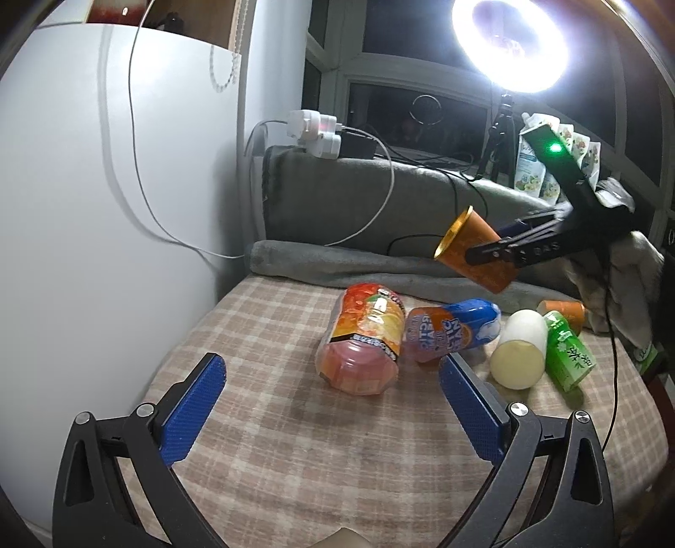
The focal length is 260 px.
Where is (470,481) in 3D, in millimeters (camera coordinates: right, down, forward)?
(124, 182, 157)

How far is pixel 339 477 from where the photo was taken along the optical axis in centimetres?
16.9

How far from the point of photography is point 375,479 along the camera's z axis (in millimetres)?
168

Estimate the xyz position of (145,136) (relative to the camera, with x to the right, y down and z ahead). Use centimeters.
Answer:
(-20.9, -16.1, 20.0)

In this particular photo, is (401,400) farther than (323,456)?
Yes

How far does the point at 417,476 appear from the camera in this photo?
0.168m

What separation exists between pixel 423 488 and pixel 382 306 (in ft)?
0.585

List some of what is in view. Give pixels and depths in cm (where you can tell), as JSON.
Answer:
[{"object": "blue label", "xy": [450, 326], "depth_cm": 26.4}, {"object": "rolled grey blanket", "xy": [321, 266], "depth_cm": 40.3}, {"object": "orange fruit label", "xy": [363, 339], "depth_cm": 20.9}, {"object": "cream-white cylinder", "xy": [520, 350], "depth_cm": 22.9}, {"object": "small orange container", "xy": [563, 313]}, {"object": "green drink carton", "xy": [568, 352]}]

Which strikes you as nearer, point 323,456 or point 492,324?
point 323,456

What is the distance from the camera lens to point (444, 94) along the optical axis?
32.03 inches

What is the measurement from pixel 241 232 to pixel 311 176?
0.594 feet

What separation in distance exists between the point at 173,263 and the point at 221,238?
12.3 centimetres

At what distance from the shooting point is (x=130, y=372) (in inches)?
9.15

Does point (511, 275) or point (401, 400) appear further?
point (401, 400)

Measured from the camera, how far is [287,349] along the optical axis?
11.58 inches

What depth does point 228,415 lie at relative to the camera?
20.9 centimetres

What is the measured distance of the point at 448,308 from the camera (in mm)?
284

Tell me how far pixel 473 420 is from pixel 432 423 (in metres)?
0.183
